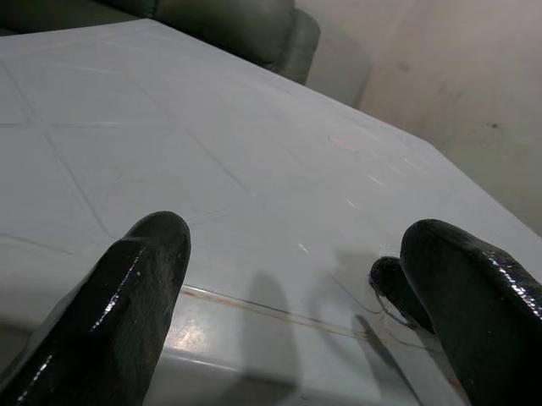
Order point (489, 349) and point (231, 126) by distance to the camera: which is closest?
Point (489, 349) is nearer the lens.

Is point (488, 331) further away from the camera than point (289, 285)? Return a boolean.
false

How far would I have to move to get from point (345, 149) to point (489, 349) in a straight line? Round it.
Just about 0.42 m.

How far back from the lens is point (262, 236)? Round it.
That's 0.21 m.

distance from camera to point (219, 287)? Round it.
Estimated at 0.16 m.

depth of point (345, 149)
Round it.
The camera is 0.47 m from point (345, 149).

